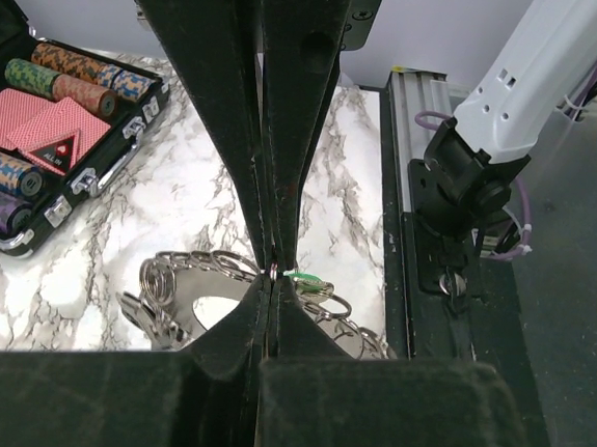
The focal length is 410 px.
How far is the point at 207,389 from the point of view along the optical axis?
0.137 ft

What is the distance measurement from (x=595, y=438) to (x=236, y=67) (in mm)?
476

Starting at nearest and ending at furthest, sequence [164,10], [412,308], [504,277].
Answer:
[164,10], [412,308], [504,277]

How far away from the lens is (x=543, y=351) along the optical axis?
42.5 cm

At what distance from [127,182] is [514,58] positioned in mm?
420

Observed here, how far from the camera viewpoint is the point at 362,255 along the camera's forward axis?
1.537 feet

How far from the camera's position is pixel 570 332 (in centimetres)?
44.1

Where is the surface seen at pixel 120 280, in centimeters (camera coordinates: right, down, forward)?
(-18.4, 5.9, 41.5)

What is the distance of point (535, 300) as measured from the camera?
0.459 meters

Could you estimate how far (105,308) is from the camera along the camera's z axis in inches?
15.56

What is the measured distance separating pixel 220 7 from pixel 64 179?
419 millimetres

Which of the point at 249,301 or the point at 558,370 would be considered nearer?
the point at 249,301

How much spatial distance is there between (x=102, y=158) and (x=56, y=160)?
0.056m

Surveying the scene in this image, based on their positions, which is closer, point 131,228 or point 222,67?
point 222,67

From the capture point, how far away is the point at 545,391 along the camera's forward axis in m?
0.400

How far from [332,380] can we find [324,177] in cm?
50.4

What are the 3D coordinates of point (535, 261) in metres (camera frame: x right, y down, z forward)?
(0.285, 0.046, 0.489)

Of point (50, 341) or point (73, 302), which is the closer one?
point (50, 341)

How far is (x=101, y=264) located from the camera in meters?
0.422

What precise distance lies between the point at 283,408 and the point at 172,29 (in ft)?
0.264

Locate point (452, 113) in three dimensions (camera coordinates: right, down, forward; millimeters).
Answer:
(238, -170, 637)

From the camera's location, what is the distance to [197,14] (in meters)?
0.082

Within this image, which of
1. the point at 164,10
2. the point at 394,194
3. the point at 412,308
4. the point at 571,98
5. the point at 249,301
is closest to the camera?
the point at 164,10
